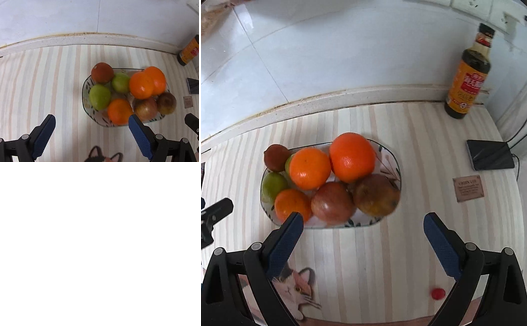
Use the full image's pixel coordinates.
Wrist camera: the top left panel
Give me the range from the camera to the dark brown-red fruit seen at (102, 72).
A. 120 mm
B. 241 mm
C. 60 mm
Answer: B
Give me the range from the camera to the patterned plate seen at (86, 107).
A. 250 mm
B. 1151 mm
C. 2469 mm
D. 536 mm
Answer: A
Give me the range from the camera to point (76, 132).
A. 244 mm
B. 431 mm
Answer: A
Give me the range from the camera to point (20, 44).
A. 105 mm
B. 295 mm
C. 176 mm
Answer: B
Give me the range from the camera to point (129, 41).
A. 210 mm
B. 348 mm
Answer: B
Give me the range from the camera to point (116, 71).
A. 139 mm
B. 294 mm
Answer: B
